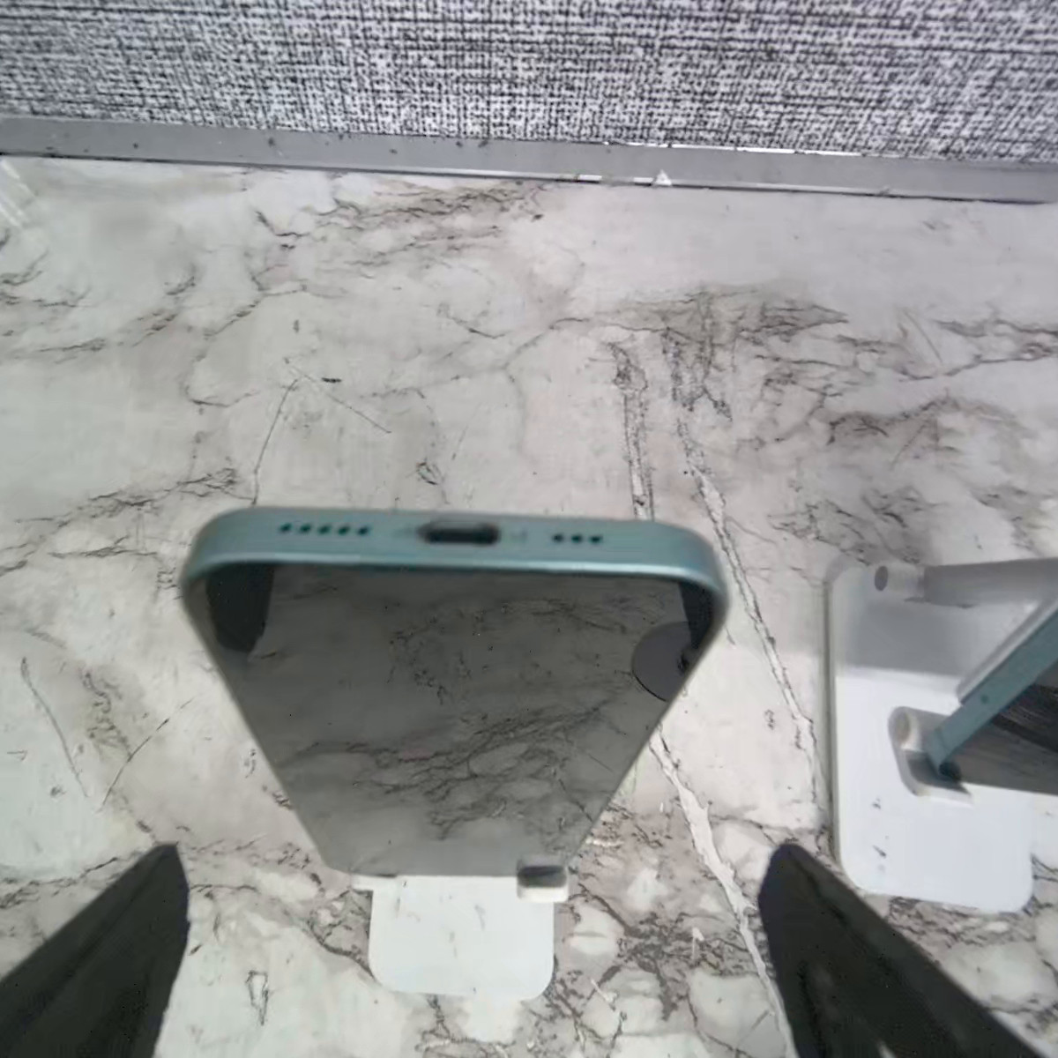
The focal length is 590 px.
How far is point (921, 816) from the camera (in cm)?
21.0
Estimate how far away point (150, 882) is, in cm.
8.6
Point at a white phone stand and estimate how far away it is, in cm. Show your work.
Position in the image: (458, 935)
Endpoints: (368, 938), (554, 938)
Span in the image = 554 - 368 = 186 px
Actual span ~ 6.5 cm
Depth = focal length * actual span / span in the image = 590 * 6.5 / 186 = 20.6 cm
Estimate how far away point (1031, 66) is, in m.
0.27
